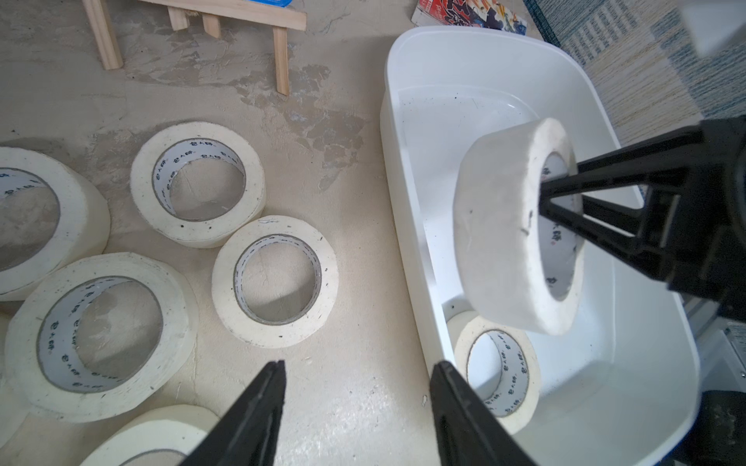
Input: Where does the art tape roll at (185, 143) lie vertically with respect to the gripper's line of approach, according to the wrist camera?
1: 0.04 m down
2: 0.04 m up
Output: 2
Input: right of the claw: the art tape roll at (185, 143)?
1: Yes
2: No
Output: 2
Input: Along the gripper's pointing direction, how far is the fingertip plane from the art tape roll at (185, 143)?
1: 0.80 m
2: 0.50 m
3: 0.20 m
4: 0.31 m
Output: 3
